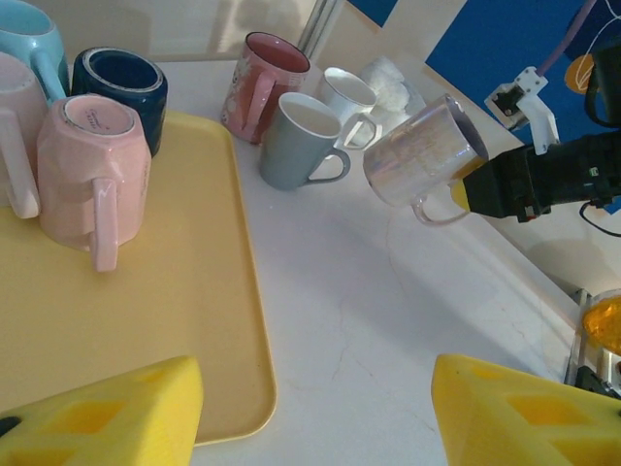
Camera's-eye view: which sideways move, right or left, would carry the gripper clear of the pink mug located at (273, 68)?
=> Right
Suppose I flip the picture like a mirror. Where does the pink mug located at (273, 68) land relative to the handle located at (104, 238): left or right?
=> Left
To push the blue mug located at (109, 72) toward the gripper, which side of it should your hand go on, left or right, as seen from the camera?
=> Left
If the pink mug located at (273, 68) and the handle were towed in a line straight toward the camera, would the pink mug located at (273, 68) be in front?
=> No
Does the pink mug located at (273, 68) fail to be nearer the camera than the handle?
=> Yes
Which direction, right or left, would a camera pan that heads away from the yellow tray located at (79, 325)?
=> Right
